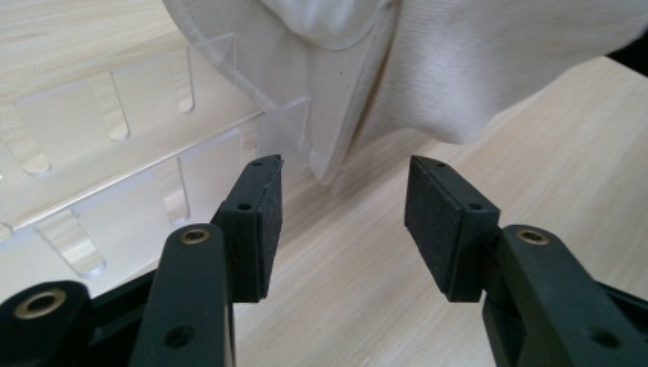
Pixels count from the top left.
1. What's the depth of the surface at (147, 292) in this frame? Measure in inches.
2.8 inches
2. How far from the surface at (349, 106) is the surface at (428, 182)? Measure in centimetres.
5.7 centimetres
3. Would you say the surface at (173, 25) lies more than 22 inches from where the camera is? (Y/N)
N
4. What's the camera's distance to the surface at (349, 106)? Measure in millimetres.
141 millimetres
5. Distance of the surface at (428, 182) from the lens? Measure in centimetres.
9.8 centimetres
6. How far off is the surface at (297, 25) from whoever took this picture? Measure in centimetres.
13.5 centimetres
